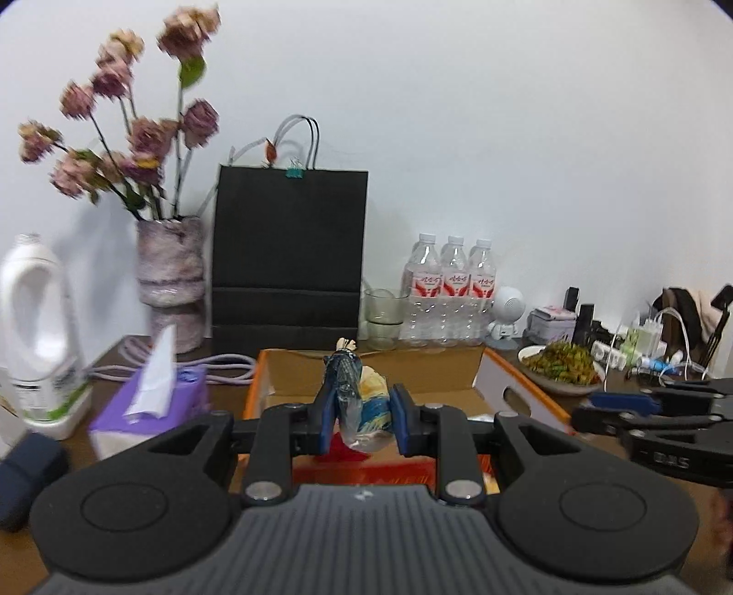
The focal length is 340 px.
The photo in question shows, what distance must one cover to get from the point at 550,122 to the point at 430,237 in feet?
1.48

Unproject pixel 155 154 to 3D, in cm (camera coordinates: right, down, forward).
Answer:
(-29.7, -21.6, 38.3)

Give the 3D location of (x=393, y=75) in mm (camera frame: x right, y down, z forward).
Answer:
(58, -473, 581)

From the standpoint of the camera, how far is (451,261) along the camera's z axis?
26.87 inches

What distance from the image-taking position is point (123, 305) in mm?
617

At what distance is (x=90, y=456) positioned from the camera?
269 millimetres

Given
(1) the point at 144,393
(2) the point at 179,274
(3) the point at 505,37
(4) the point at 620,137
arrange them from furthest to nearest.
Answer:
(4) the point at 620,137
(3) the point at 505,37
(2) the point at 179,274
(1) the point at 144,393

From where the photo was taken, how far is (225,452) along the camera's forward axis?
0.267 ft

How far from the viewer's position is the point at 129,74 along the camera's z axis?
0.976 ft

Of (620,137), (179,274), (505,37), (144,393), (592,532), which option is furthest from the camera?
(620,137)

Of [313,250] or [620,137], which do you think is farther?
[620,137]

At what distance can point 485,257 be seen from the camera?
689 millimetres

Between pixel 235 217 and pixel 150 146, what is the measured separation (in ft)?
0.61

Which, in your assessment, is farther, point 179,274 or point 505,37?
point 505,37

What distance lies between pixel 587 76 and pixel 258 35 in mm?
841

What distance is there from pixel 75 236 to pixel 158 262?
0.33m

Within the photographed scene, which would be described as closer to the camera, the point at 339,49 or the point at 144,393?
the point at 144,393

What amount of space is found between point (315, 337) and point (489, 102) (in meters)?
0.62

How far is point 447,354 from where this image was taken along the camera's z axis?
500 millimetres

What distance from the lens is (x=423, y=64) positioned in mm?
581

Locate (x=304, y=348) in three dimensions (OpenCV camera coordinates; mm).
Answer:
(-104, 70, 585)

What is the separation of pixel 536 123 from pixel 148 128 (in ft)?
2.59

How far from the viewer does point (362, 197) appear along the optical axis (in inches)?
21.22
